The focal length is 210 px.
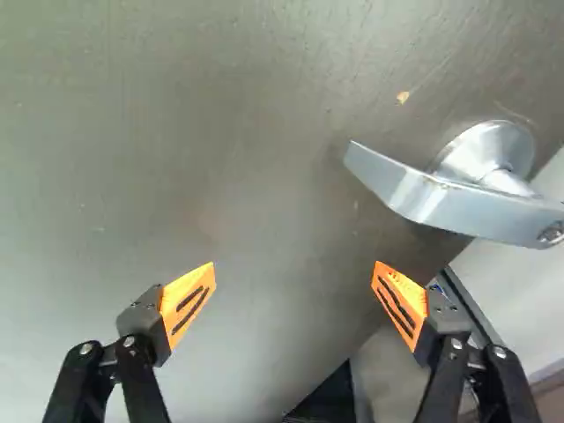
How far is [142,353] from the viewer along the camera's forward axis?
0.097 metres

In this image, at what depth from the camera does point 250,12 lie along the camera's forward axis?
0.429ft

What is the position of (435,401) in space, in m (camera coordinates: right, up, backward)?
(0.057, -0.071, -0.080)

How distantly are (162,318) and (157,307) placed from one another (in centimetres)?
1.0

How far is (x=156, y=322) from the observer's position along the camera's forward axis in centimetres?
11.2

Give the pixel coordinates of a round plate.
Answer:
(480, 145)

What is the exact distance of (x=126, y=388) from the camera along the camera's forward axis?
0.085 meters

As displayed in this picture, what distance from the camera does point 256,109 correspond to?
0.169m

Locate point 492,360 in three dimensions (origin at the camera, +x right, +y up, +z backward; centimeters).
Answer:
(9.5, -6.6, -9.5)

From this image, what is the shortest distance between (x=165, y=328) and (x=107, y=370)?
2.9 centimetres

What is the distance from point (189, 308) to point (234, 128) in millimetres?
143

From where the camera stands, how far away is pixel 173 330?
12.7 centimetres

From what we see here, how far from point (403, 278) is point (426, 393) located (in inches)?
2.99

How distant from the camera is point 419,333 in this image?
0.387 ft

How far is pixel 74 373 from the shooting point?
3.41 inches
